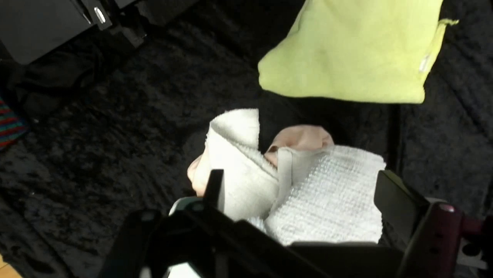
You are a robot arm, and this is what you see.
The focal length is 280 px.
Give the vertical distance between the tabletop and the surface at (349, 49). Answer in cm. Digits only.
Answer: 3.7
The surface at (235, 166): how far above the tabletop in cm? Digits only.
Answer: 4.2
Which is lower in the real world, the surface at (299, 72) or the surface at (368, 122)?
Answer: surface at (368, 122)
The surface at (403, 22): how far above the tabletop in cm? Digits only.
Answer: 1.8
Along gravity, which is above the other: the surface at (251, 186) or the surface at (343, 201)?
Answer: surface at (343, 201)
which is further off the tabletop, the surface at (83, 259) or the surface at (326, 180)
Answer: surface at (326, 180)
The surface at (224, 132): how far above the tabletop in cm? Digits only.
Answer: 2.0
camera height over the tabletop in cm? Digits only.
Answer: 34.5
